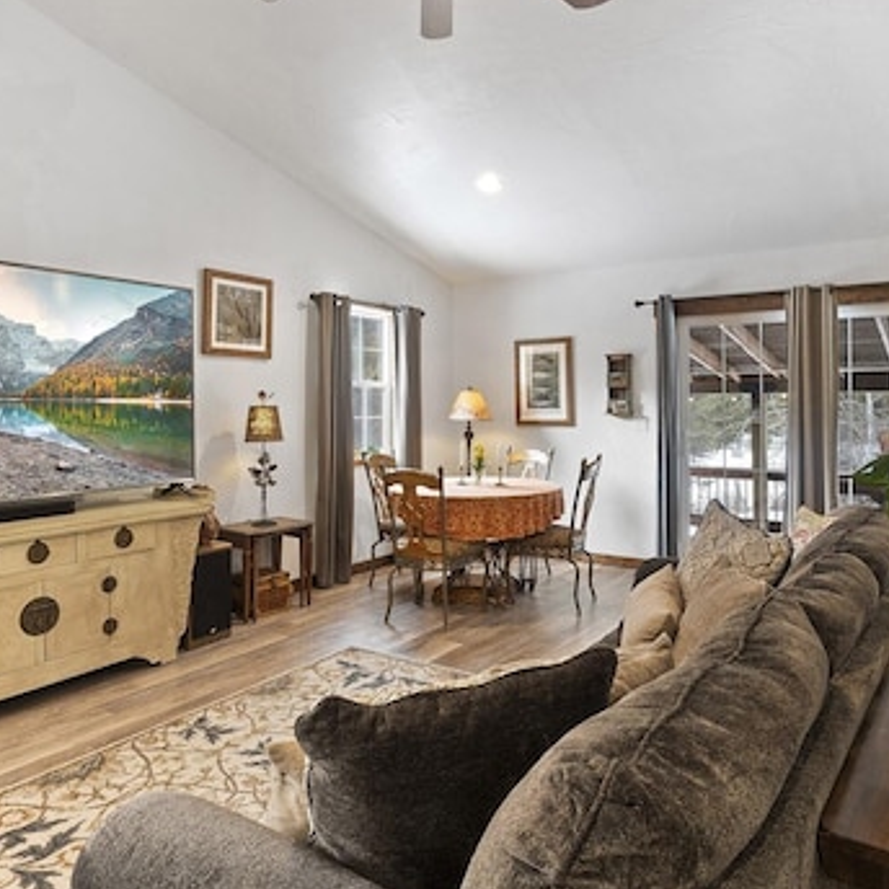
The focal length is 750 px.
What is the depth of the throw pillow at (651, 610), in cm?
204.1
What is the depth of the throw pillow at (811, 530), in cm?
321.6
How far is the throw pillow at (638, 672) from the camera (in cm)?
138.3
